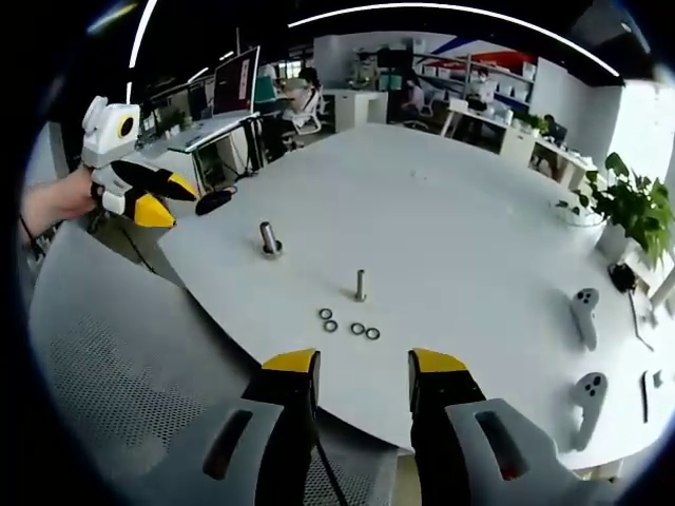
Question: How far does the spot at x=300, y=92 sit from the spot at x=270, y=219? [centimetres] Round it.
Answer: 235

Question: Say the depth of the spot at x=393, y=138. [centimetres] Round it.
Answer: 87

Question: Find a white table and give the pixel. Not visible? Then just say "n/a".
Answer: x=443, y=211

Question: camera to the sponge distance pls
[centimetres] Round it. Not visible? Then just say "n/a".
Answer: n/a

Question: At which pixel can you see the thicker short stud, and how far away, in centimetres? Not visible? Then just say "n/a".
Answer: x=270, y=239, 34 cm

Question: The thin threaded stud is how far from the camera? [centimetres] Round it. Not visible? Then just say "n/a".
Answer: 28

